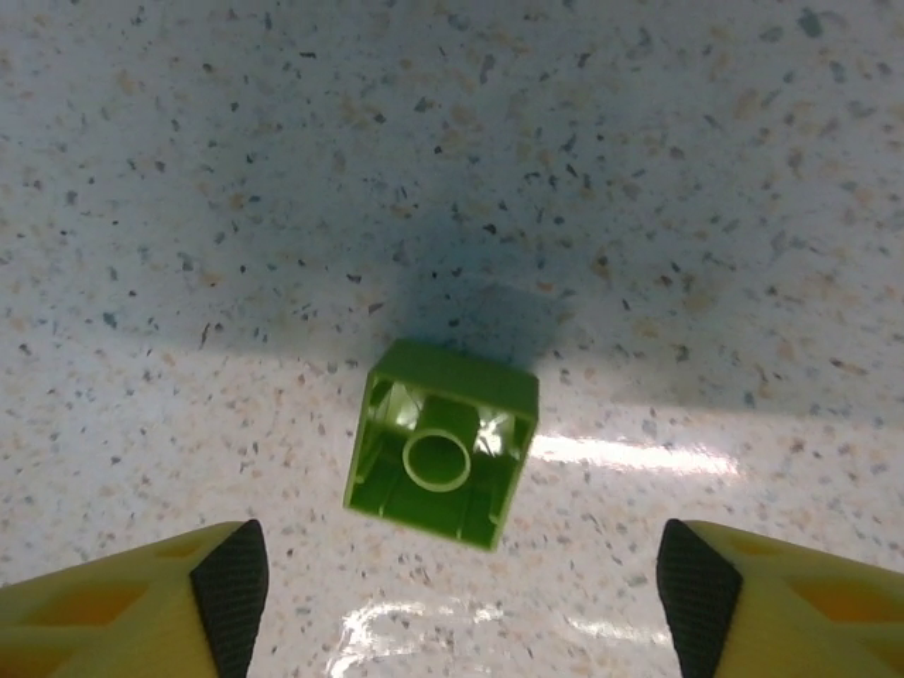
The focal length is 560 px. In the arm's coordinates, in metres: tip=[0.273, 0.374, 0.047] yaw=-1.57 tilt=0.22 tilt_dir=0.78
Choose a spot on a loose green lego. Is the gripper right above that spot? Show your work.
Loose green lego: pixel (442, 464)
Where the gripper would land: (475, 496)
Gap right in the picture ≈ -0.007 m
Gap up in the picture ≈ 0.006 m
Picture right, in the arm's axes = (cos(yaw), sin(yaw)) = (cos(-1.57), sin(-1.57)) = (0.001, -1.000)
Picture up, in the arm's axes = (-sin(yaw), cos(yaw)) = (1.000, 0.001)
Move = gap right × picture right + gap up × picture up = -0.007 × (0.001, -1.000) + 0.006 × (1.000, 0.001) = (0.006, 0.007) m
Goal = tip + move = (0.273, 0.374) + (0.006, 0.007) = (0.279, 0.381) m
Length of the move = √(0.006² + 0.007²) = 0.009 m
Lined up (within 0.02 m)? 0.009 < 0.02, so yes
